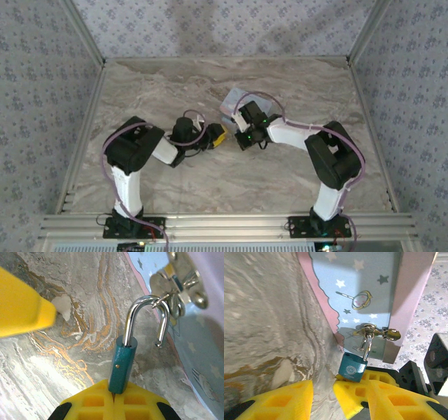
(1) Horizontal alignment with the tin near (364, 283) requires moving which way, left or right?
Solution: Right
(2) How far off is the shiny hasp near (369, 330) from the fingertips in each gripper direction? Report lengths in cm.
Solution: 3 centimeters right / 2 centimeters up / 6 centimeters forward
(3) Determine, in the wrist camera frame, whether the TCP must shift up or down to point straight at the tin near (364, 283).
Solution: Up
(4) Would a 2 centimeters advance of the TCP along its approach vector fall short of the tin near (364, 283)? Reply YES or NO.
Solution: YES
